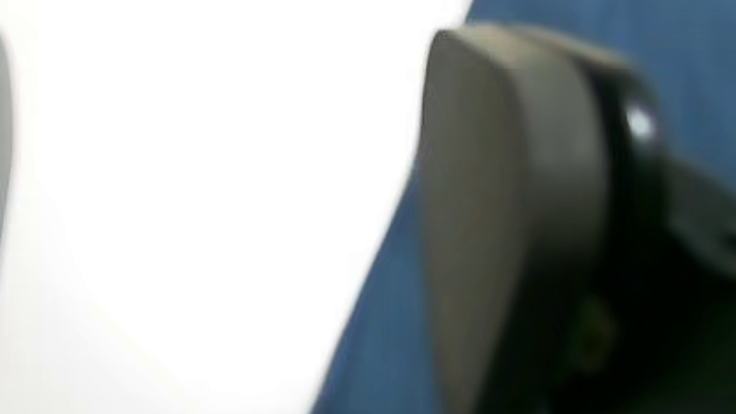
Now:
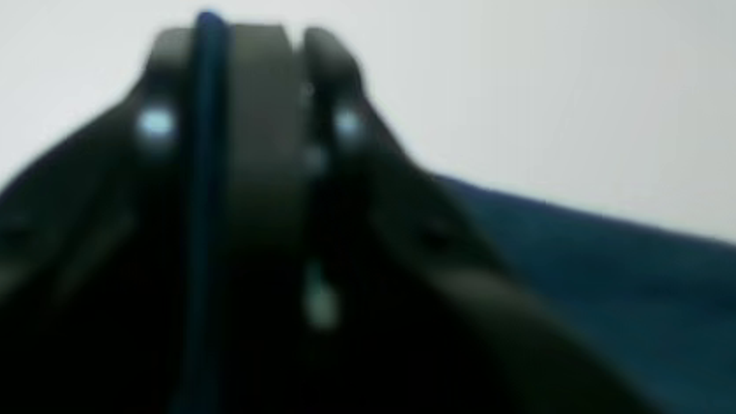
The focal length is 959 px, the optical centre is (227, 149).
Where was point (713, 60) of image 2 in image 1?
out of view
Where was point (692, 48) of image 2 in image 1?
out of view
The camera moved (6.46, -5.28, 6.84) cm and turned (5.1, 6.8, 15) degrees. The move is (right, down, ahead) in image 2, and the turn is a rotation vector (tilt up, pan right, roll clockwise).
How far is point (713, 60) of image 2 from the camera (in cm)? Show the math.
Match in image 1: out of view, so can't triangulate
Depth: about 24.1 cm
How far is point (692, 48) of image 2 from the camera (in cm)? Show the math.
Match in image 1: out of view, so can't triangulate
Depth: about 24.2 cm
